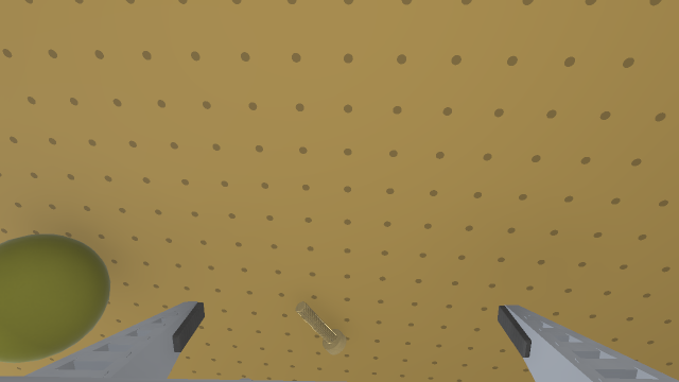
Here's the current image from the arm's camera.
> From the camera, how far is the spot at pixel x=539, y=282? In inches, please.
5.1
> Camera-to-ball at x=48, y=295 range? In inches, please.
4.4
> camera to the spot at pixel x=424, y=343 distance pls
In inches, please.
6.2
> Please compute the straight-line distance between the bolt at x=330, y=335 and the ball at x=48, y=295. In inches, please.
3.9
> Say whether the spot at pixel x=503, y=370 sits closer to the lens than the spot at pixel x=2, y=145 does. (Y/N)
N
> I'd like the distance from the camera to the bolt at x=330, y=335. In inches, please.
5.9
